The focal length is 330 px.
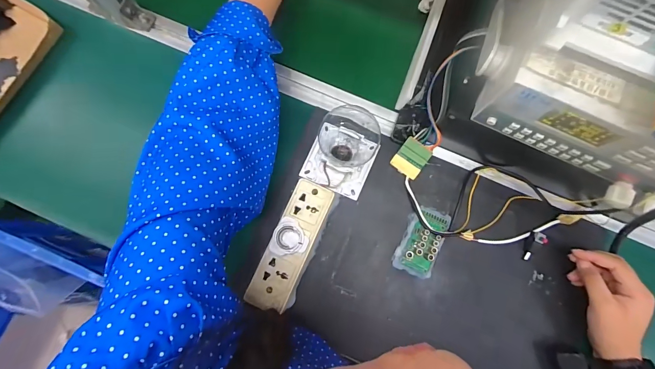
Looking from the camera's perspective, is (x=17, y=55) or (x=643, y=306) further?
(x=17, y=55)

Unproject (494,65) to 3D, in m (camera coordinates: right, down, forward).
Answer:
(0.162, -0.116, 0.318)

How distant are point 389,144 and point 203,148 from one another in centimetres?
25.6

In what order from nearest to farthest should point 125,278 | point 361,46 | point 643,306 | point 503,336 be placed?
point 125,278, point 643,306, point 503,336, point 361,46

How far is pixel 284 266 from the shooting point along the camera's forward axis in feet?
1.362

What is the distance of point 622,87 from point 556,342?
0.323 metres

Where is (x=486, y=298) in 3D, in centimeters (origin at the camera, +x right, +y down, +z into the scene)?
(21.3, 15.3, 44.0)

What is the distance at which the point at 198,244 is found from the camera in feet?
0.891

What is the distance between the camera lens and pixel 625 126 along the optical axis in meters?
0.278

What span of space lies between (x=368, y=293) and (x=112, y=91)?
1.836 ft

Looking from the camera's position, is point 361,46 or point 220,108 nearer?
point 220,108

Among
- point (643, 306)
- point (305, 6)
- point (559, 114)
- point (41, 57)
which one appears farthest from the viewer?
point (305, 6)

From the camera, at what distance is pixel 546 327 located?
42.8 centimetres

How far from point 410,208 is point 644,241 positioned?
1.268 feet

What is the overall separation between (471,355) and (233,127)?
0.416m

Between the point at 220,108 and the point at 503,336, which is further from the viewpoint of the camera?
the point at 503,336

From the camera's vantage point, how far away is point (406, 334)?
0.426 metres

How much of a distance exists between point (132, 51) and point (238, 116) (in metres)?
0.386

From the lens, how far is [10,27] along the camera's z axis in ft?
1.641

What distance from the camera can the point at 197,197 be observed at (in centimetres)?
28.8

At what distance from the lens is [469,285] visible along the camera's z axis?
0.442 metres

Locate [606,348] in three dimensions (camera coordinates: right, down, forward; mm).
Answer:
(325, 191, 381)

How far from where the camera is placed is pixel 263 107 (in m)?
0.374
